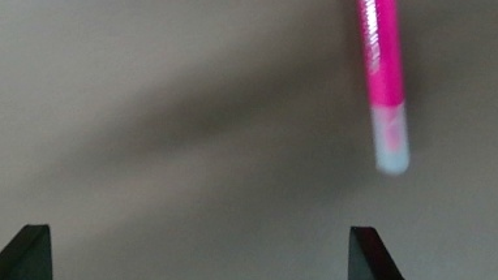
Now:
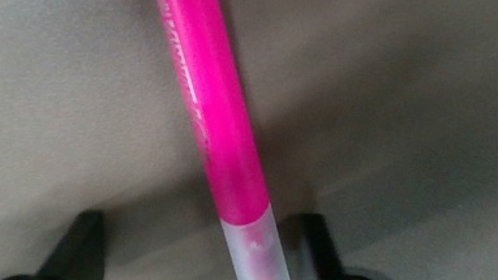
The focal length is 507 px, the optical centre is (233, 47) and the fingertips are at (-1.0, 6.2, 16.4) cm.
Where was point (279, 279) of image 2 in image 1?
[402, 144]
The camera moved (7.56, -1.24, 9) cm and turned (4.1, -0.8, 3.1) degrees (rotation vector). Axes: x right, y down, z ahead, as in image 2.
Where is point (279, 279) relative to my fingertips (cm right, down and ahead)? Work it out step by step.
Same point in image 1: (402, 144)
Lens distortion: small
Without the rotation = (402, 144) rotated by (-4.1, 0.8, -3.1) degrees = (419, 173)
Parallax in x = 419 - 279 = 140 px
Pixels from centre = 419 - 233 = 186 px
Depth = (focal length × move right - pixels from centre × move ahead) / parallax = (507 × 7.56 - 186 × 9) / 140 = (3832.92 - 1674) / 140 = 2158.92 / 140 = 15.4 cm
Right of the camera = (x - centre x) × depth / focal length = (279 - 233) × 15.4 / 507 = 1.4 cm
Down from the camera = (y - centre y) × depth / focal length = (279 - 47) × 15.4 / 507 = 7.0 cm
From the fingertips = (right, down, depth) - fingertips = (1.4, 7.0, 15.4) - (-1.0, 6.2, 16.4) = (2.4, 0.8, -1.0) cm
Is that point where the fingertips would close? maybe
